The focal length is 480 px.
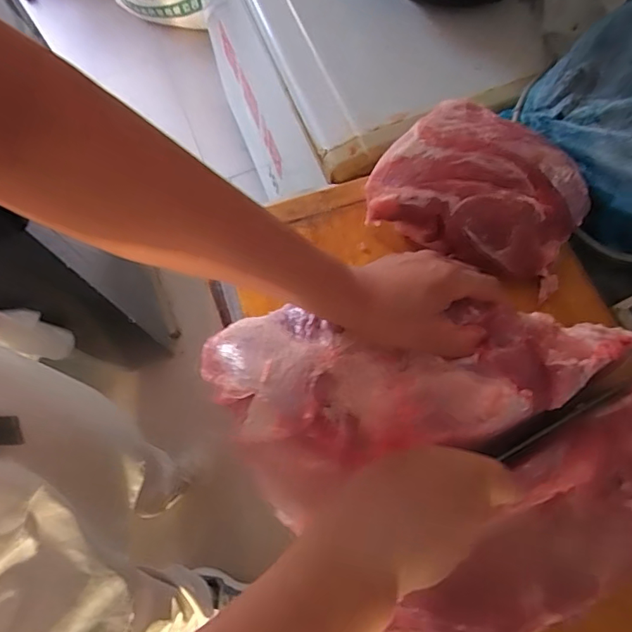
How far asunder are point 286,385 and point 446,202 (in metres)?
0.238

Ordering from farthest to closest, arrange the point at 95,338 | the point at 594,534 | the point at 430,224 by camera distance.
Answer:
1. the point at 95,338
2. the point at 430,224
3. the point at 594,534

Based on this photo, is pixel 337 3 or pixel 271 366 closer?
pixel 271 366

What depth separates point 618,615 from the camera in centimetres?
39.0

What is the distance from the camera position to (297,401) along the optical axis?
14.74 inches

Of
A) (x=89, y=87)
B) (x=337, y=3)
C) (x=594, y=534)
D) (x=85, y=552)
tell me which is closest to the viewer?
(x=89, y=87)

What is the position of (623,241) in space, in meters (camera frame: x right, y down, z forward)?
(0.321, -0.078, 0.504)

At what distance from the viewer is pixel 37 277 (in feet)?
3.017

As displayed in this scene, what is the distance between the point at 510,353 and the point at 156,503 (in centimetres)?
88.4

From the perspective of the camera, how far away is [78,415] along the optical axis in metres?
0.664

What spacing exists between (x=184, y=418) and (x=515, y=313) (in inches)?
46.28

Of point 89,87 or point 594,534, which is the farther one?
point 594,534

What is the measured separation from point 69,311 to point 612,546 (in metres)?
1.071

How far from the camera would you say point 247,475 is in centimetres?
134.6

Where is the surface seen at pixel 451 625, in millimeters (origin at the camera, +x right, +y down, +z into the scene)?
(101, 231, 360)

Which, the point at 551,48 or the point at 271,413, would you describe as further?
the point at 551,48

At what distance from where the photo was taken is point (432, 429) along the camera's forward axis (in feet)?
1.215

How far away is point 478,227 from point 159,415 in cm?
118.6

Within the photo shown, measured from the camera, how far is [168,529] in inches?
51.87

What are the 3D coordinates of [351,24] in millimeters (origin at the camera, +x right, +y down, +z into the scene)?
(57, -469, 777)

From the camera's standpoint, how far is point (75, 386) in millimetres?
702

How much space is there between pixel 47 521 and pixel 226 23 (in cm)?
103.3

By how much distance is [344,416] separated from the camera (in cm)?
38.6
